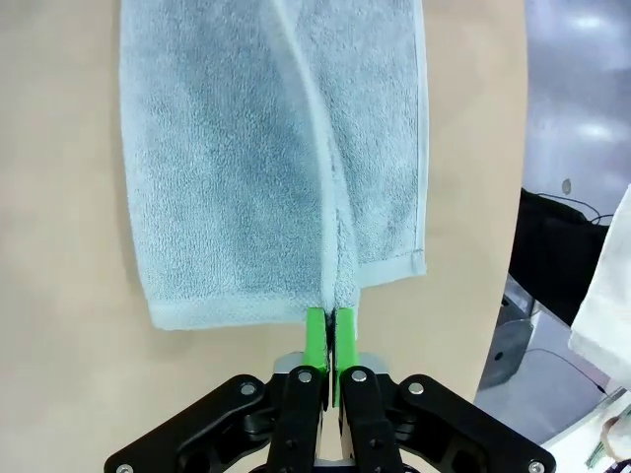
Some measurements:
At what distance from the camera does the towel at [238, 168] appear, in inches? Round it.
7 in.
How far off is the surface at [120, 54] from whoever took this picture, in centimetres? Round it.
16 cm.
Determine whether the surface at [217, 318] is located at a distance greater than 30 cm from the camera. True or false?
False.
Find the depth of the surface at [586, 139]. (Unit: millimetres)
1393 mm.
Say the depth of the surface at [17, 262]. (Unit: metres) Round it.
0.17 m.
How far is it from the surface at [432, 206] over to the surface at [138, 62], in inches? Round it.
8 in.
